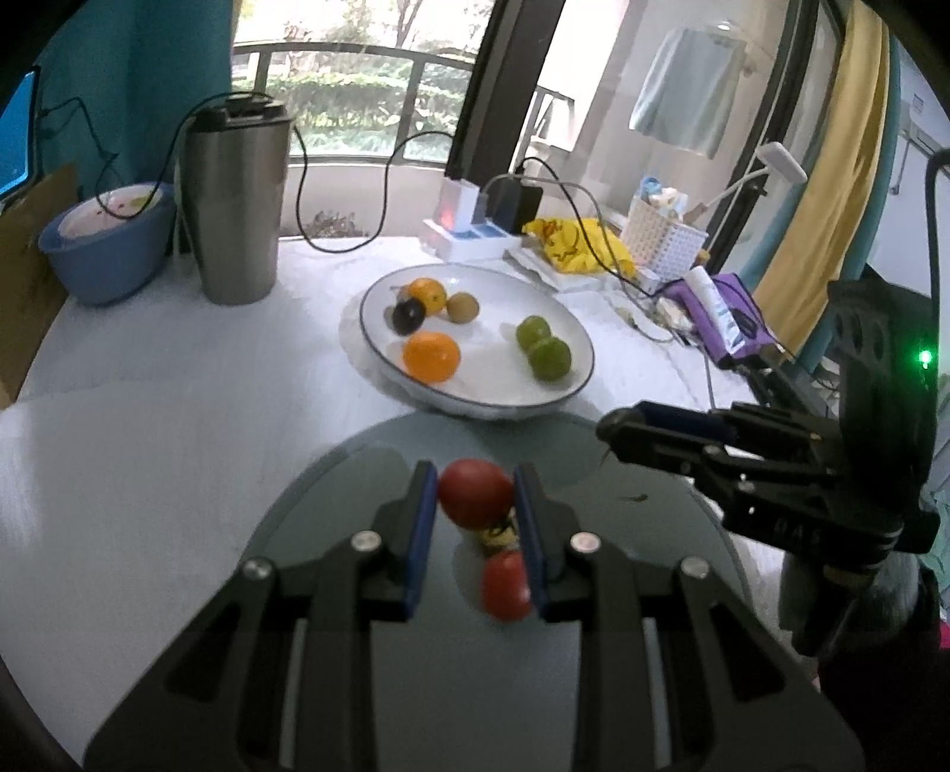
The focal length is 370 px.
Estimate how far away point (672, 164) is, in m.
1.354
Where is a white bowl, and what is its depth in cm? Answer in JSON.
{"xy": [493, 384], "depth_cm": 25.5}
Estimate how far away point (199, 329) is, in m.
0.223
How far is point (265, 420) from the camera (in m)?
0.191
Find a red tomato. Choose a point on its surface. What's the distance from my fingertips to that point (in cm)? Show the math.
Where the fingertips would meet: at (471, 478), depth ≈ 13.1 cm
Red tomato: at (476, 492), depth ≈ 11.7 cm
Forward = object depth − fingertip depth = 11.7 − 13.1 = -1.4 cm
Right of the fingertips ≈ 0.2 cm
Down from the fingertips ≈ 0.1 cm
Total distance = √(forward² + right² + down²) = √((-1.4)² + 0.2² + 0.1²) = 1.4 cm
